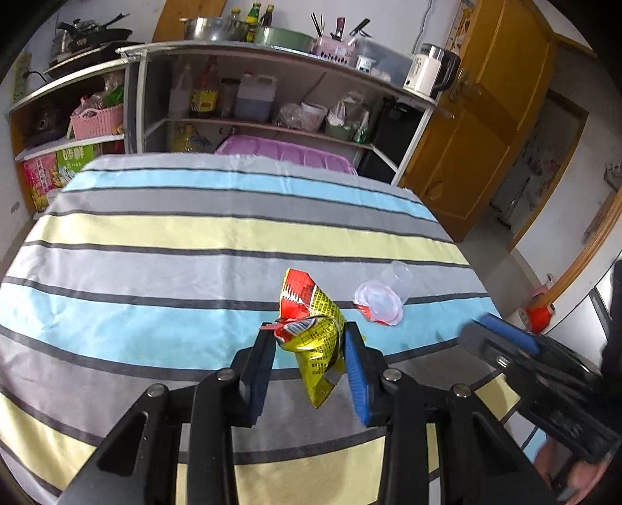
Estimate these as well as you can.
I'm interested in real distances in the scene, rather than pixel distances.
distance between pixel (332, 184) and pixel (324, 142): 86 cm
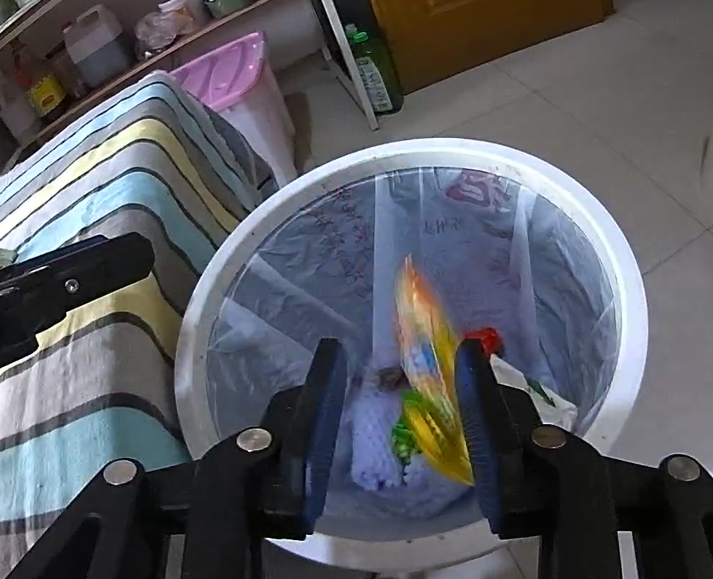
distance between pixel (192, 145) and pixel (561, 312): 39 cm
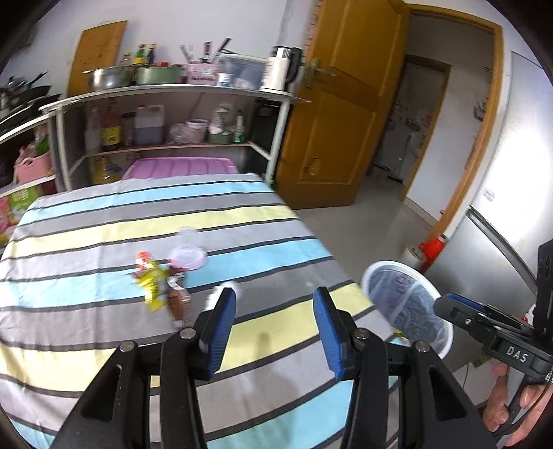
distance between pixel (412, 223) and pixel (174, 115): 229 cm
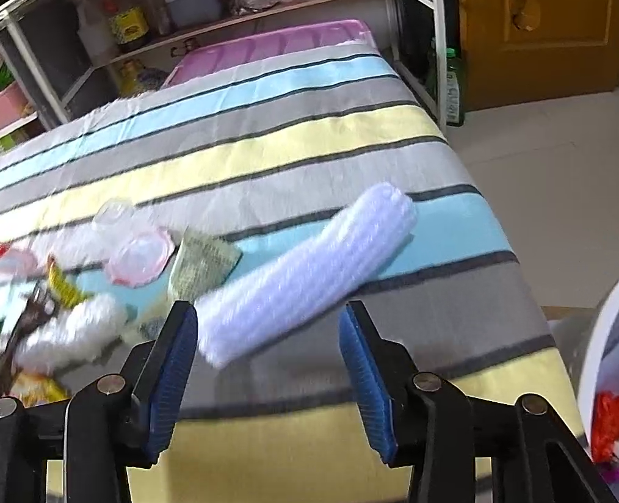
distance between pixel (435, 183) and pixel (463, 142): 90 cm
